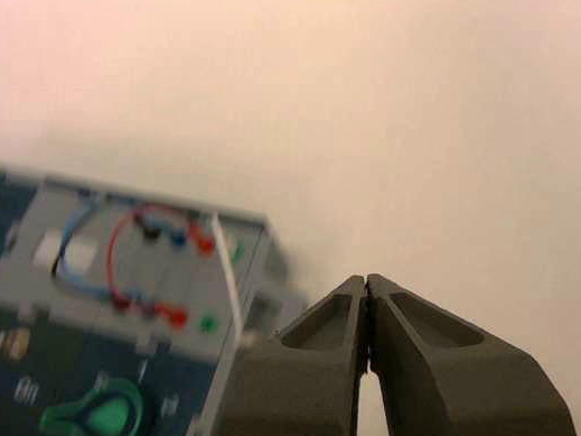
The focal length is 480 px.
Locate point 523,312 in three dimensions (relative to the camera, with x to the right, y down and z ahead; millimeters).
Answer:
(196, 79, 384)

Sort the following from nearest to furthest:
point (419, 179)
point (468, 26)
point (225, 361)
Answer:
point (225, 361), point (419, 179), point (468, 26)

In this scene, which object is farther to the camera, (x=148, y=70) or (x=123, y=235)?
(x=148, y=70)

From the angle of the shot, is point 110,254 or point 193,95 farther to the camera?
point 193,95

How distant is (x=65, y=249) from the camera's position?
0.39 m

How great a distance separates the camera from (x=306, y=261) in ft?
1.44

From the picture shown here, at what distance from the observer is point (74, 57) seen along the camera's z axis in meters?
0.60

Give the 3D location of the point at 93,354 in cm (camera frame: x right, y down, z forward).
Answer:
(-13.7, 9.6, 34.9)

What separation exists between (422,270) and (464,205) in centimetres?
7.6

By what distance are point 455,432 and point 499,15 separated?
57.0 cm

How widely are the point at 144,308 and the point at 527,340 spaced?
0.988 ft

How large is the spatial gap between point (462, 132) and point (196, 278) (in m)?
0.30

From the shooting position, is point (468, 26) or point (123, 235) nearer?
point (123, 235)

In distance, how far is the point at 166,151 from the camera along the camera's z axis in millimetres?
518

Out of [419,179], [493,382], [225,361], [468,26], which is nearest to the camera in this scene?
[493,382]

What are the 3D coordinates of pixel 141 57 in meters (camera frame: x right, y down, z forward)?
(-0.176, -0.192, 0.583)

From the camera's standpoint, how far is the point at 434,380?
7.4cm

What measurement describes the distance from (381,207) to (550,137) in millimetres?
184

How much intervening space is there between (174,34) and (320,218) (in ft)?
1.03

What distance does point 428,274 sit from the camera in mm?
413

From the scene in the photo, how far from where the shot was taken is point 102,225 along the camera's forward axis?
39.3 centimetres

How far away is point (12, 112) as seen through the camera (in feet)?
1.90

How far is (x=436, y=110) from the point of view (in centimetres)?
48.3
